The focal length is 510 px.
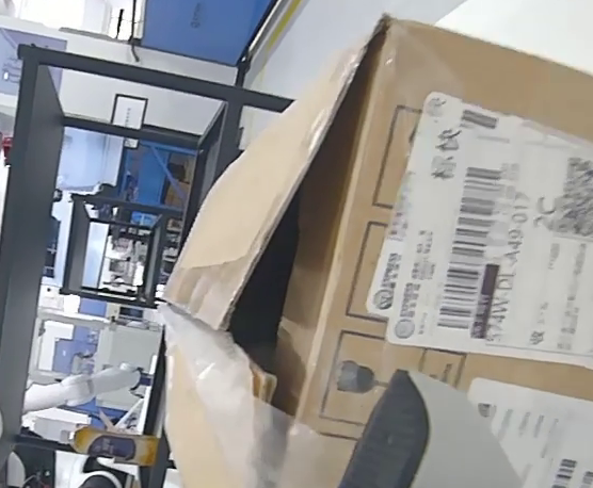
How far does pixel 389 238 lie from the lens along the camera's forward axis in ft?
0.64

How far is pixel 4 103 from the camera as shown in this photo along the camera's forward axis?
305.3 cm

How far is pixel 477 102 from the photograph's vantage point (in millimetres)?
206

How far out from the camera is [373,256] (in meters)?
0.20

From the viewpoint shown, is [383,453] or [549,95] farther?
[549,95]

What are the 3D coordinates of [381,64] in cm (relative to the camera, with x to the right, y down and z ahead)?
(2.6, -5.7, 19.6)

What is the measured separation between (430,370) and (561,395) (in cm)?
5.4

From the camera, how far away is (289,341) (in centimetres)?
21.2

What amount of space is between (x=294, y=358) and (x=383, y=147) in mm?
81

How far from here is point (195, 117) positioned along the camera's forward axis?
3.50m

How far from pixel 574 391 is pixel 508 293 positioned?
48 millimetres

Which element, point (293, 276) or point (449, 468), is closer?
point (449, 468)

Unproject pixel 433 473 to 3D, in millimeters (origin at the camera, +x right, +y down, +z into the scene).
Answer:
(21, 35, 81)

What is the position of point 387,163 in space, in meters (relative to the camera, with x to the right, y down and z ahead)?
(0.029, -0.025, 0.197)

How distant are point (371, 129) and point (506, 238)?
6.2 cm

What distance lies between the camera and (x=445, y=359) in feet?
0.67

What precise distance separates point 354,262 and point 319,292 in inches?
0.65

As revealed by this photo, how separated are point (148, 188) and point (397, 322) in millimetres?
3057

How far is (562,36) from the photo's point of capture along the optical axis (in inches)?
14.50

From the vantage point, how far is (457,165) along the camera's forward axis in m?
0.20

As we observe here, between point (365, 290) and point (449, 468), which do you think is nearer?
point (449, 468)
